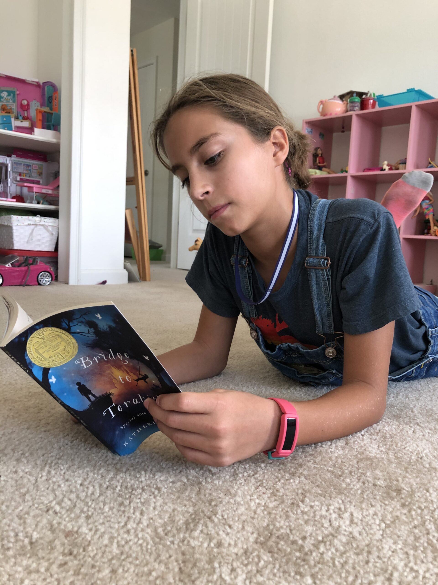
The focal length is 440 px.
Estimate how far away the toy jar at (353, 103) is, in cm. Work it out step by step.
Opposite edges: (354, 92), (354, 111)
Physical span ≈ 10.7 cm
Apparent span = 111 - 92 = 19 px
Distance from the camera = focal length × physical span / apparent span = 440 × 10.7 / 19 = 247.8 cm
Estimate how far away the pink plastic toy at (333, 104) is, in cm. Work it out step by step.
Opposite edges: (317, 107), (347, 104)
Physical span ≈ 17.4 cm
Apparent span = √((347 - 317)² + (107 - 104)²) = 30 px
Distance from the camera = focal length × physical span / apparent span = 440 × 17.4 / 30 = 255.2 cm
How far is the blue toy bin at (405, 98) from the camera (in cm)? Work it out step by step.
Opposite edges: (377, 106), (434, 97)
Physical span ≈ 30.6 cm
Apparent span = √((434 - 377)² + (106 - 97)²) = 58 px
Distance from the camera = focal length × physical span / apparent span = 440 × 30.6 / 58 = 232.1 cm
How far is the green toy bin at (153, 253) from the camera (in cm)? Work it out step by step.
Opposite edges: (131, 254), (163, 254)
Physical span ≈ 32.4 cm
Apparent span = 163 - 131 = 32 px
Distance from the camera = focal length × physical span / apparent span = 440 × 32.4 / 32 = 445.5 cm
